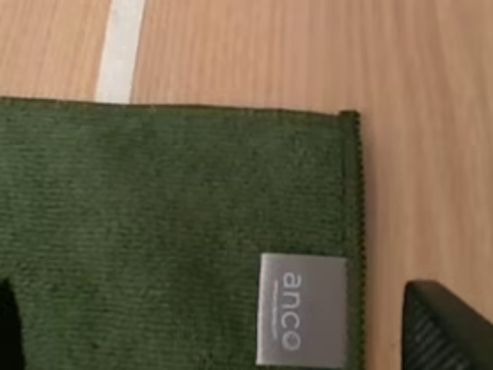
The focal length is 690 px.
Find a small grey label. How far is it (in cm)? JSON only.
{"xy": [302, 308], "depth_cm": 20.1}
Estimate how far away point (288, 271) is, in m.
0.204
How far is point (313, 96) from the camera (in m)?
0.226
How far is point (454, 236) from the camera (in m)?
0.207
